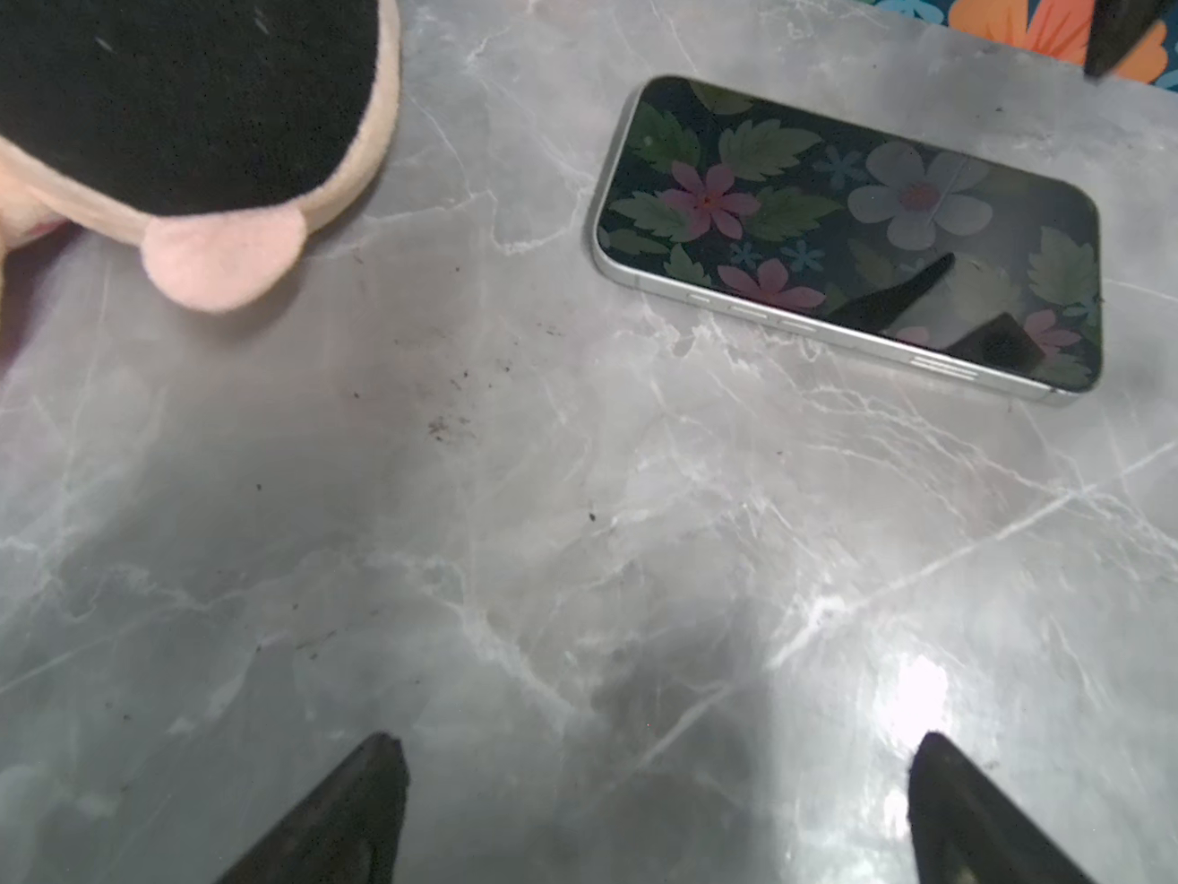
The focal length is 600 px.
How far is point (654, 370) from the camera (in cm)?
16.5
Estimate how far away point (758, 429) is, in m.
0.16
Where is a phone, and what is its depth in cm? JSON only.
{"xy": [902, 249], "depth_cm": 17.3}
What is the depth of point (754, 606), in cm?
14.5
